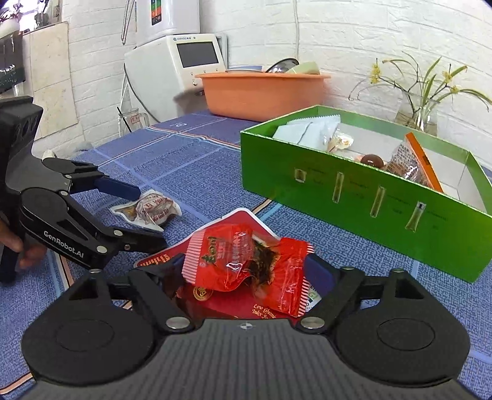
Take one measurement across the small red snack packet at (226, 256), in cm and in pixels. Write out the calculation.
Actual span ~ 3.6 cm
Edge pixels: (186, 253), (251, 259)
Apparent span = sqrt((251 - 186)**2 + (259 - 253)**2) = 65 px
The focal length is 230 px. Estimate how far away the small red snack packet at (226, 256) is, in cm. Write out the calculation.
Distance from the camera = focal length * actual span / apparent span = 230 * 3.6 / 65 = 12.7 cm
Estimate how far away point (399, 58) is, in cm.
40.8
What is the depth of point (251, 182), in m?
0.254
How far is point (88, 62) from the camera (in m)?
0.720
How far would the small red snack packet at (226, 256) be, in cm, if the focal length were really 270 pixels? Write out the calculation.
Distance from the camera = focal length * actual span / apparent span = 270 * 3.6 / 65 = 15.0 cm
